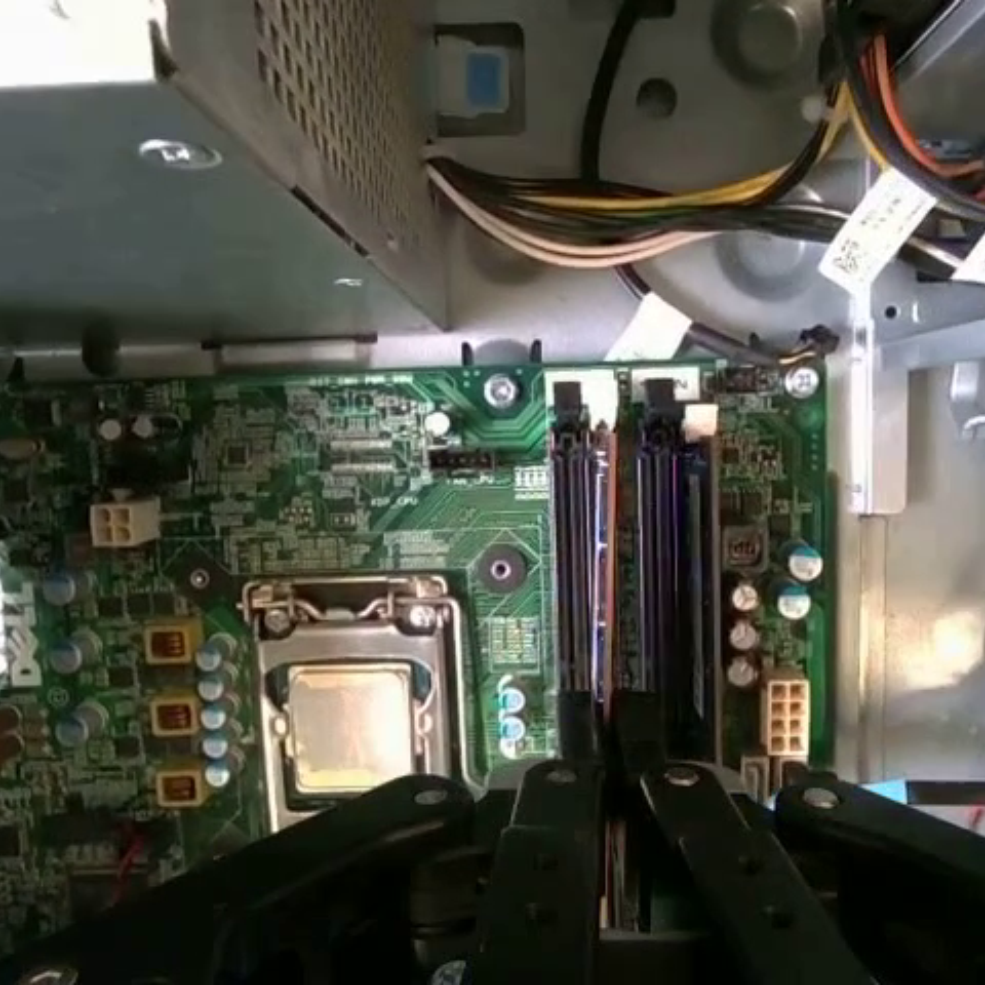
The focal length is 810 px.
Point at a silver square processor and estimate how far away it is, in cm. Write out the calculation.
Position in the image: (351, 708)
Endpoints: (291, 731), (414, 725)
Apparent size = sqrt((414 - 291)^2 + (731 - 725)^2) = 123 px
Real size ≈ 3.1 cm
Distance from the camera = focal length * real size / apparent size = 810 * 3.1 / 123 = 20.4 cm
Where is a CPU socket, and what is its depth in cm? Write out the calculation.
Position in the image: (362, 655)
Endpoints: (262, 707), (461, 681)
Apparent size = sqrt((461 - 262)^2 + (707 - 681)^2) = 201 px
Real size ≈ 5.0 cm
Distance from the camera = focal length * real size / apparent size = 810 * 5.0 / 201 = 20.1 cm
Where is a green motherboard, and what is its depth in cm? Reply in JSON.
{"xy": [169, 589], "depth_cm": 20.1}
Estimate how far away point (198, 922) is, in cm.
8.1
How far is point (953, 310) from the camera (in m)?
0.196
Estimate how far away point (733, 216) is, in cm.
19.2
